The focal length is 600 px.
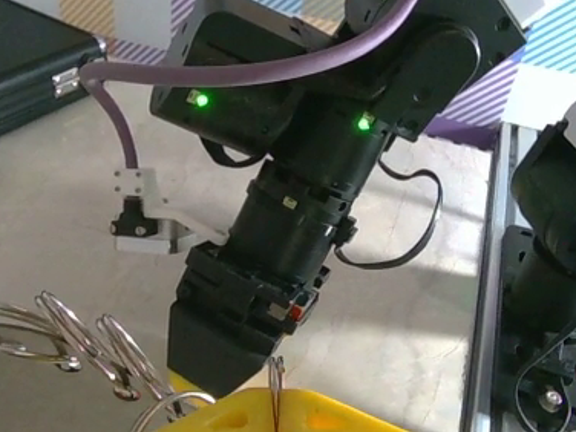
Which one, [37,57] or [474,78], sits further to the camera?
[37,57]

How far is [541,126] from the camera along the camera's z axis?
2.354ft

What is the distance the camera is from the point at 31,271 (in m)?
0.45

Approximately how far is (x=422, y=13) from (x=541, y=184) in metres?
0.20

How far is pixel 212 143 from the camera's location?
295mm

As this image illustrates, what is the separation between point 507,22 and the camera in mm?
261

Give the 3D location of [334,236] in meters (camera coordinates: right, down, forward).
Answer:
(0.024, 0.010, 0.309)

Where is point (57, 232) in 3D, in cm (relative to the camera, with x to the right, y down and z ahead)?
(-19.0, 1.3, 49.1)

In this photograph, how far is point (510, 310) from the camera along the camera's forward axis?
46.0 cm

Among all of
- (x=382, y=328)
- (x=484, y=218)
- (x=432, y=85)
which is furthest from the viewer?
(x=484, y=218)

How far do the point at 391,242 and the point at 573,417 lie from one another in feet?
0.64

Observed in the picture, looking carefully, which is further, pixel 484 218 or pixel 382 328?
pixel 484 218

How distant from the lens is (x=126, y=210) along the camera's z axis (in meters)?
0.35

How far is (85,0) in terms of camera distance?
821 mm

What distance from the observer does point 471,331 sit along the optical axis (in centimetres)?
45.7

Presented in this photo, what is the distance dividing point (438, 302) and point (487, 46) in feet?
0.84

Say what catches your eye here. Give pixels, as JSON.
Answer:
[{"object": "keyring", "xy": [19, 342]}]

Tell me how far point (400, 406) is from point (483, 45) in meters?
0.24
